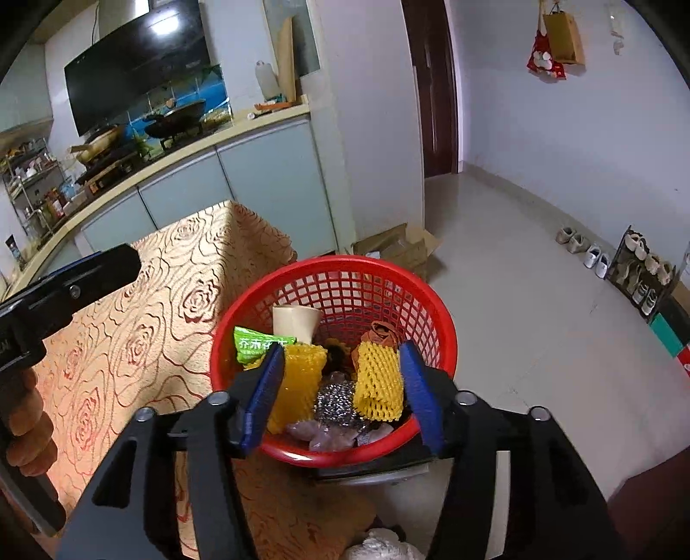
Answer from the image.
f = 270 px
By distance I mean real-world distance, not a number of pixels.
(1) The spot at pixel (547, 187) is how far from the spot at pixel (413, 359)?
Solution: 192.6 cm.
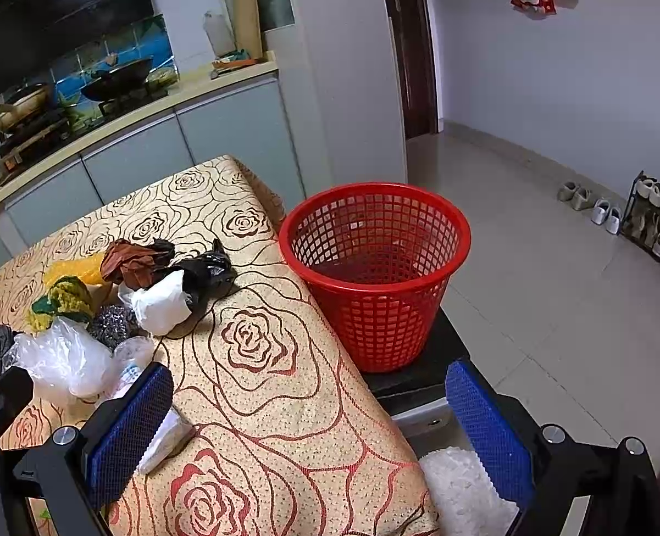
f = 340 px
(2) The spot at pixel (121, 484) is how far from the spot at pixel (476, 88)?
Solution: 240.7 cm.
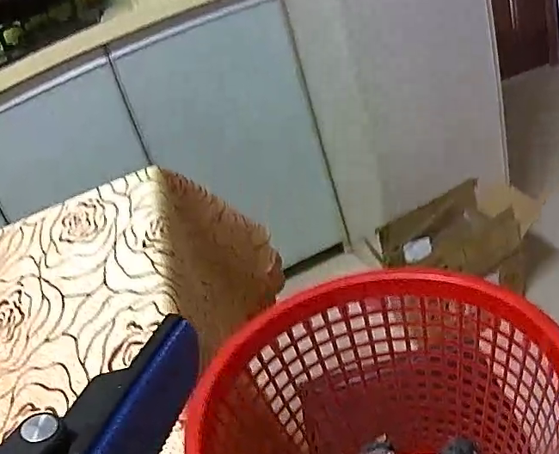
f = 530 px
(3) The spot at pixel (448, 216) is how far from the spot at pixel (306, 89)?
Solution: 41.8 cm.
